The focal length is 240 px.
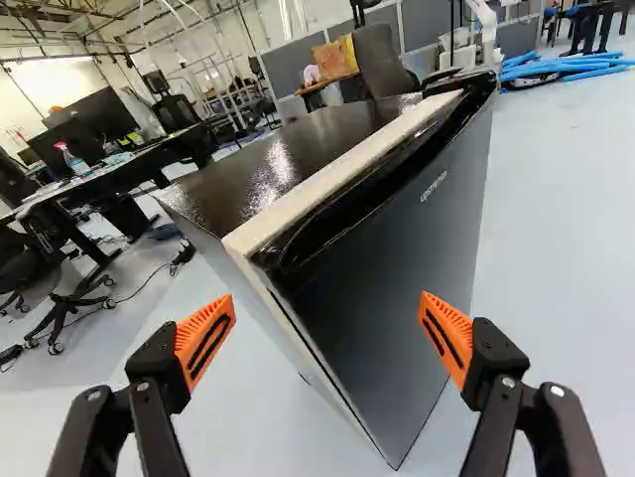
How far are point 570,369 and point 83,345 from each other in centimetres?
246.7

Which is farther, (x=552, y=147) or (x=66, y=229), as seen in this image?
(x=66, y=229)

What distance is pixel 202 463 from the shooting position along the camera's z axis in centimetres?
78.4

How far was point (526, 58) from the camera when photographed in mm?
2830

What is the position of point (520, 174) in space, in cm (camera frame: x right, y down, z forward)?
(124.0, -47.3, 149.8)

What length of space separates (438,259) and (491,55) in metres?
3.13

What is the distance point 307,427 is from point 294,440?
5.3cm

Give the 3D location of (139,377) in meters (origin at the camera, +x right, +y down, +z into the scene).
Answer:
(-0.081, 0.056, 0.101)

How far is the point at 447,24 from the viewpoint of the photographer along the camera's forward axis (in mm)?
2832

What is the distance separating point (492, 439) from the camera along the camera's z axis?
8.4 cm

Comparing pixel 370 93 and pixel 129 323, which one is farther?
pixel 129 323

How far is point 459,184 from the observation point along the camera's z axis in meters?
0.37

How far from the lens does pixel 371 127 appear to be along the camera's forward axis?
1.149 feet

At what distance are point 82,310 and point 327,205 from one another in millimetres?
2603

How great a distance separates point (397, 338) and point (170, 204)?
396 millimetres

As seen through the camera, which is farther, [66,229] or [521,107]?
[521,107]

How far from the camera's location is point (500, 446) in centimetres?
8.2

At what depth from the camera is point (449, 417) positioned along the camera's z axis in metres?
0.68

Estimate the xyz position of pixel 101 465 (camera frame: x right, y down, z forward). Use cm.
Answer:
(-8.6, 8.3, 8.5)

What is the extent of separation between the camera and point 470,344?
12.5 cm

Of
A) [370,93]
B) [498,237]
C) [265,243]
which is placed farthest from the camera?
[370,93]

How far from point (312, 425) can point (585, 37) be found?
486.4 centimetres

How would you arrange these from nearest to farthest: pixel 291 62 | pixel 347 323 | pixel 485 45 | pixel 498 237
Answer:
pixel 347 323, pixel 498 237, pixel 485 45, pixel 291 62
